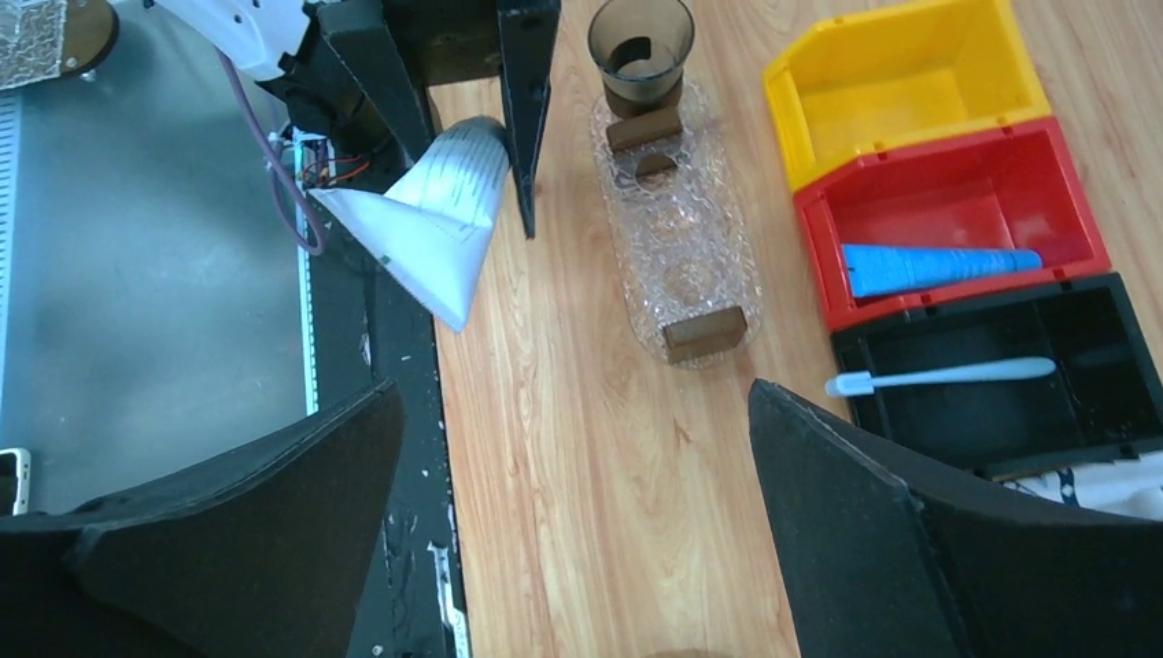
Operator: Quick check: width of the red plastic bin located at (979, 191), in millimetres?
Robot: around 118mm
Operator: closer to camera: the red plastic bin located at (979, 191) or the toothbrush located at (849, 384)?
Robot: the toothbrush
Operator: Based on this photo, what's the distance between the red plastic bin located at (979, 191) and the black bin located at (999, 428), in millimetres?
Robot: around 199mm
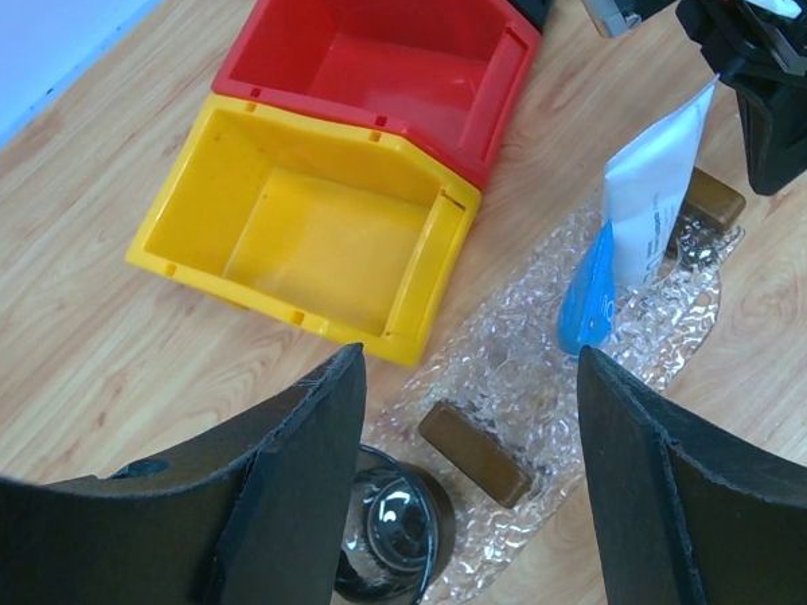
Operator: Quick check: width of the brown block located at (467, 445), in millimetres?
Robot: around 20mm
